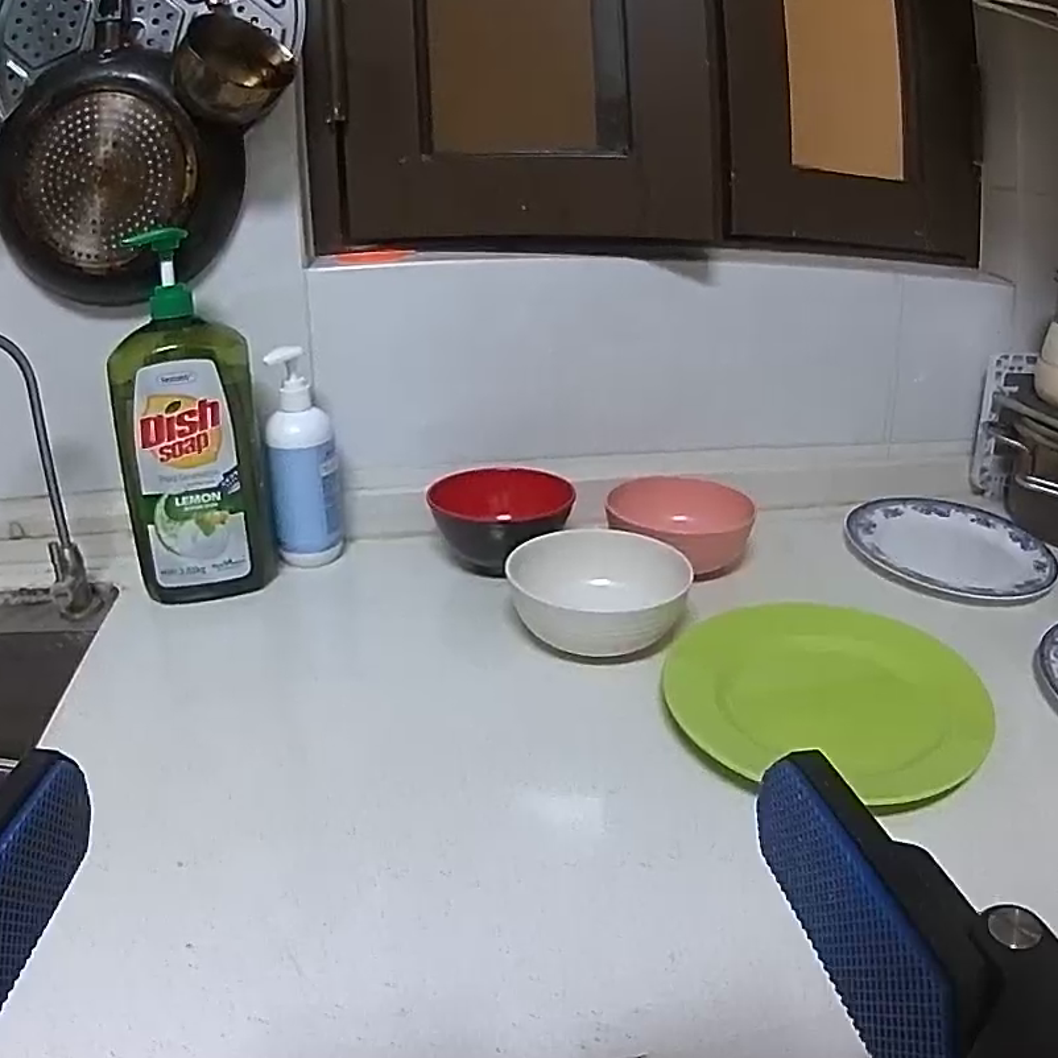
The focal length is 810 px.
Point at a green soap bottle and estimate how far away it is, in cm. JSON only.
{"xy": [180, 375], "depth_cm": 55.7}
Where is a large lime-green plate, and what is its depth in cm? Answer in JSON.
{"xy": [759, 685], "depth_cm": 47.0}
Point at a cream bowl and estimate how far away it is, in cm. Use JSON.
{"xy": [582, 619], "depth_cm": 48.7}
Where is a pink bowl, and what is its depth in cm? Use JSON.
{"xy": [656, 500], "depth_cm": 68.2}
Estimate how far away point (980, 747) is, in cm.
36.8
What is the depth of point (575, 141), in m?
0.681
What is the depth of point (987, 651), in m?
0.482
